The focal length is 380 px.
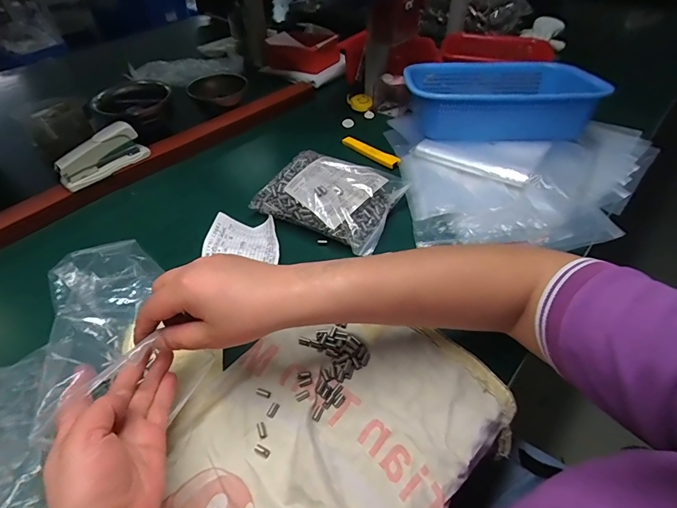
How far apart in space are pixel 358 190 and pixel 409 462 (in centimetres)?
31.3

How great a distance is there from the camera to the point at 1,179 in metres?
0.618

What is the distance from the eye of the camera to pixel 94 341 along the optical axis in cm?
39.2

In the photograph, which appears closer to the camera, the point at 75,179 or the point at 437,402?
the point at 437,402

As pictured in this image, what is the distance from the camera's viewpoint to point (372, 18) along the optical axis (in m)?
0.613

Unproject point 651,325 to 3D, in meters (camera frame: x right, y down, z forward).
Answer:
(0.175, 0.040, 0.214)

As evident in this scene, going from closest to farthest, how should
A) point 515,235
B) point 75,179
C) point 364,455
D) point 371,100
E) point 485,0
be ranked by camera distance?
point 364,455
point 515,235
point 75,179
point 371,100
point 485,0

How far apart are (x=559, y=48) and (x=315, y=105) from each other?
25.92 inches

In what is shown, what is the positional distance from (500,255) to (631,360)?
110 millimetres

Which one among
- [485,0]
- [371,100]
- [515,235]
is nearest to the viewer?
[515,235]

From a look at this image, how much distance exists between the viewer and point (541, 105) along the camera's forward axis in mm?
515

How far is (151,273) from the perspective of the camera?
16.56 inches

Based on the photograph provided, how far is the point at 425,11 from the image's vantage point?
93.3 cm

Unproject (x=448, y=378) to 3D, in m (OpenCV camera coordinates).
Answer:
(0.103, 0.116, 0.357)

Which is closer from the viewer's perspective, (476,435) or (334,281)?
(334,281)

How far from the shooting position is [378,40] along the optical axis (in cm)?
64.2

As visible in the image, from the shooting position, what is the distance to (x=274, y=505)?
292 mm

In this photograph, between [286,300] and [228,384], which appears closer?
[286,300]

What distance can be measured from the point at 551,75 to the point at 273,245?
0.539 metres

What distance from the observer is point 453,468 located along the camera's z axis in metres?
0.308

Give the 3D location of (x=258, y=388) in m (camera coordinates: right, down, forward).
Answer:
(-0.075, 0.125, 0.358)

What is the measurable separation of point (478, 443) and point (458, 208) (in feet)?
0.936

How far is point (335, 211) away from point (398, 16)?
358 millimetres
